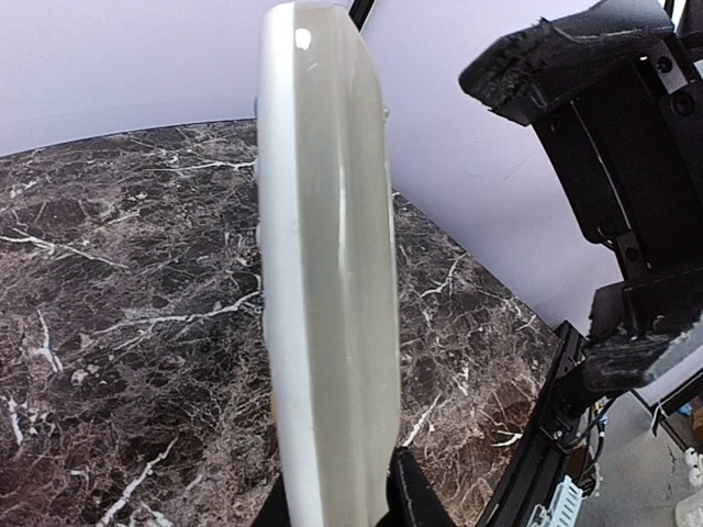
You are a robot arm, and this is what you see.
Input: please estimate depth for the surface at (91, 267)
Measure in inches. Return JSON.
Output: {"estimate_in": 12.9}
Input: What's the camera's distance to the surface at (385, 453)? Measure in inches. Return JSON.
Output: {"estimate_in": 2.7}
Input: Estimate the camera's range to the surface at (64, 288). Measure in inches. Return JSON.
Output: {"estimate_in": 11.7}
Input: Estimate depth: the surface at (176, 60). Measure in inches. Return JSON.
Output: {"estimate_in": 20.4}
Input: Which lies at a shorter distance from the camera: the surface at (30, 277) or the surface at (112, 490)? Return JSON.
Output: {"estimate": "surface at (112, 490)"}
